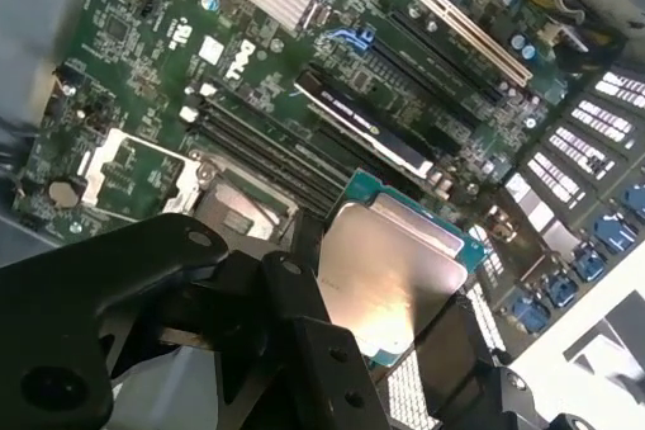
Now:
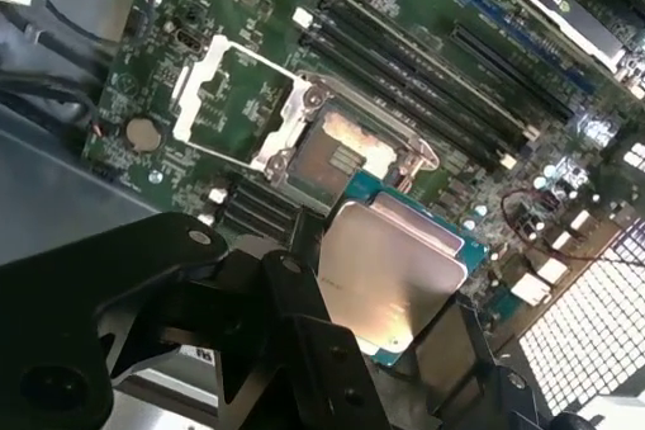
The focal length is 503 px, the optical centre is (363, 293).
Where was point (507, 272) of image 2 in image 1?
hidden
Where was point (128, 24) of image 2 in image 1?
[48, 108]
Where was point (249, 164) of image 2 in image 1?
hidden
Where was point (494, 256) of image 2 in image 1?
hidden
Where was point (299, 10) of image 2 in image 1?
[185, 108]
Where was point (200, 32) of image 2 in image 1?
[109, 117]
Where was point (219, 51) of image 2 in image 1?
[116, 141]
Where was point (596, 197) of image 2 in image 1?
hidden
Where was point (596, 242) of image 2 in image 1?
hidden
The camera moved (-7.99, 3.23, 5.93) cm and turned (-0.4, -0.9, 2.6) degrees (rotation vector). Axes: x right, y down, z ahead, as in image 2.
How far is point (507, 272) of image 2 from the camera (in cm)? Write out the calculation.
Same point in image 1: hidden, so can't triangulate
Depth ≈ 35.2 cm
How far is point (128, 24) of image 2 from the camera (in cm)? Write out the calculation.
Same point in image 1: (48, 108)
Lens distortion: small
Corrected for the turn = (48, 108) rotated by (0.4, 0.9, -2.6) degrees = (50, 120)
Parallax in y = 120 - 24 = 96 px
Pixels from centre = 120 - 293 = -173 px
Depth = (focal length · move down - pixels from centre · move ahead) / parallax = (503 · 3.23 - (-173) · 5.93) / 96 = (1624.69 - (-1025.89)) / 96 = 2650.58 / 96 = 27.6 cm
